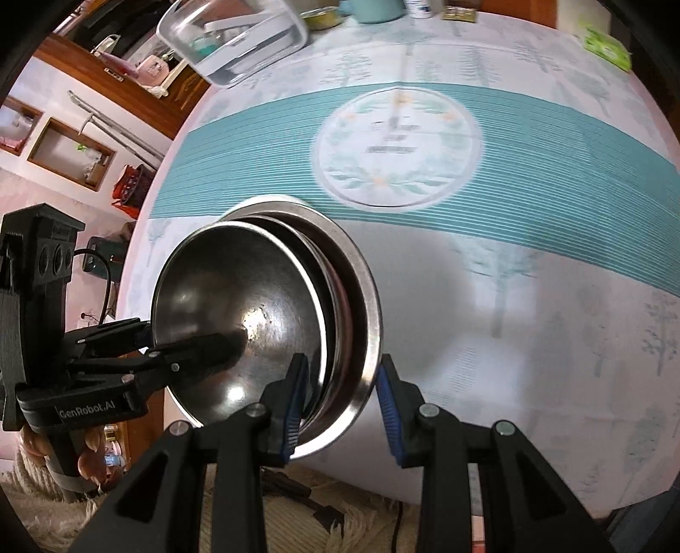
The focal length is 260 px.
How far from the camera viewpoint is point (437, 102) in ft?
0.80

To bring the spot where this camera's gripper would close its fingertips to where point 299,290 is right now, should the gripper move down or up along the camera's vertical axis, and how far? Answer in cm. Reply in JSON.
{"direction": "up", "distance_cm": 3.8}

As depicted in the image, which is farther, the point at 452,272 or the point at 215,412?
the point at 452,272

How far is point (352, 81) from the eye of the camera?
0.977 ft

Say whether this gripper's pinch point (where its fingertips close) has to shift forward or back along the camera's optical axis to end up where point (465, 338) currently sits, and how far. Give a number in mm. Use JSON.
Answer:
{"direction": "forward", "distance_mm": 69}

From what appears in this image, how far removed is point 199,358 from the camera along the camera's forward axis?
0.13 meters

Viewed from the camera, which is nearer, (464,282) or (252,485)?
(252,485)

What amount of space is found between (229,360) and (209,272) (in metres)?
0.05

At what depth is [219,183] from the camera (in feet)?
1.15

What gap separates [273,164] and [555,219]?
0.34 metres

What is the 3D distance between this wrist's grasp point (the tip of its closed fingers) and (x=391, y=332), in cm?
10.2

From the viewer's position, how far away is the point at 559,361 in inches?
6.32

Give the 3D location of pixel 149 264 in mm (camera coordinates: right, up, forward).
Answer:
(-364, 54, 394)

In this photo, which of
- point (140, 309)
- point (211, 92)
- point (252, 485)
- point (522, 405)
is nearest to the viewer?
point (252, 485)

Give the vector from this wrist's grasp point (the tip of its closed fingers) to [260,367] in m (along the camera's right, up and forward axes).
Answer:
(-0.049, -0.007, 0.015)

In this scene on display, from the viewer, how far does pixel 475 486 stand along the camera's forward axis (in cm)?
16.3

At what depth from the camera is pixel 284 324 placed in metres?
0.14

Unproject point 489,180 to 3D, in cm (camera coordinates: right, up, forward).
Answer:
(14.7, 11.1, 20.9)

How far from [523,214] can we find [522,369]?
0.14 metres

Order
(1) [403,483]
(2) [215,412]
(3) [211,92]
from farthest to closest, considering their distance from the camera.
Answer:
(3) [211,92], (1) [403,483], (2) [215,412]

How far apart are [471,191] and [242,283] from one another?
0.22 metres

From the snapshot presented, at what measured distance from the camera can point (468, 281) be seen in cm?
20.5

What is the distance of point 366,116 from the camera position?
274 mm

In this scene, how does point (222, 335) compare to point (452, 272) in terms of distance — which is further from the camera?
point (452, 272)

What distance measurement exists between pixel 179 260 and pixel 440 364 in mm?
208

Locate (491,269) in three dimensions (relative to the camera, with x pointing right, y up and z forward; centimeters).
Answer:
(13.0, 2.1, 19.9)

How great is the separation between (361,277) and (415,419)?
6.5cm
